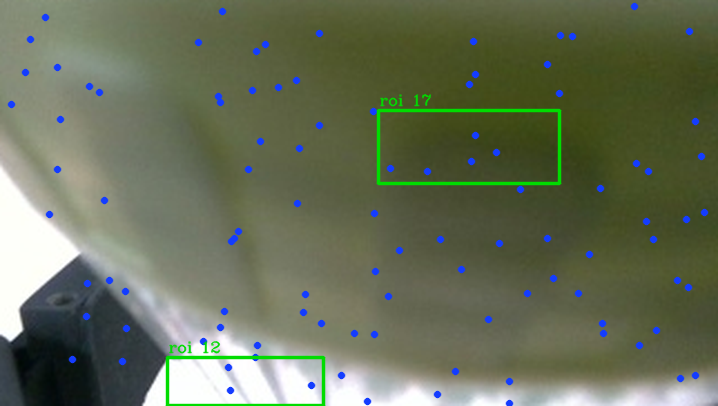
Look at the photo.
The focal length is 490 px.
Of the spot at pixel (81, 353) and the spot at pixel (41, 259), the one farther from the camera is the spot at pixel (41, 259).
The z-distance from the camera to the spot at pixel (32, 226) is 0.251 metres.
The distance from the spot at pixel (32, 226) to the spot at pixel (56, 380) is 0.225 metres.
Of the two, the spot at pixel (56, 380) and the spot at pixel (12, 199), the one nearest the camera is the spot at pixel (56, 380).
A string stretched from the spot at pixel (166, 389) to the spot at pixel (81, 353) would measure 0.150 metres.
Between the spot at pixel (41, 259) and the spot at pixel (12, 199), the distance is 0.050 metres.
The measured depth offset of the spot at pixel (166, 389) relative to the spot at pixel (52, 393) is 0.133 metres.
